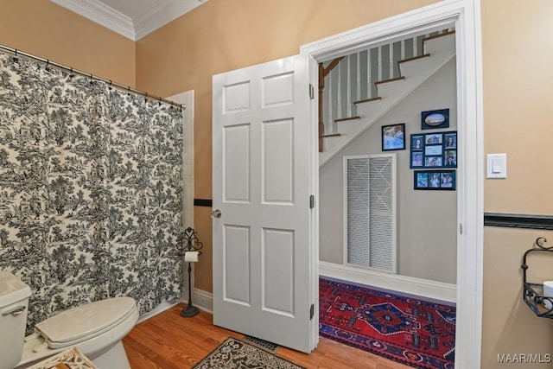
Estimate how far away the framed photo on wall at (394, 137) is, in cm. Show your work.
Edges: (393, 124), (393, 150)
True size ≈ 28.3 cm
Size in the image = 150 - 124 = 26 px
Focal length ≈ 250 px
Distance from the camera = focal length · true size / size in the image = 250 · 28.3 / 26 = 272.1 cm
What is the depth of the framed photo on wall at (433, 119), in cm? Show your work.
Edges: (420, 120), (449, 118)
True size ≈ 28.0 cm
Size in the image = √((449 - 420)² + (120 - 118)²) = 29 px
Distance from the camera = focal length · true size / size in the image = 250 · 28.0 / 29 = 241.4 cm
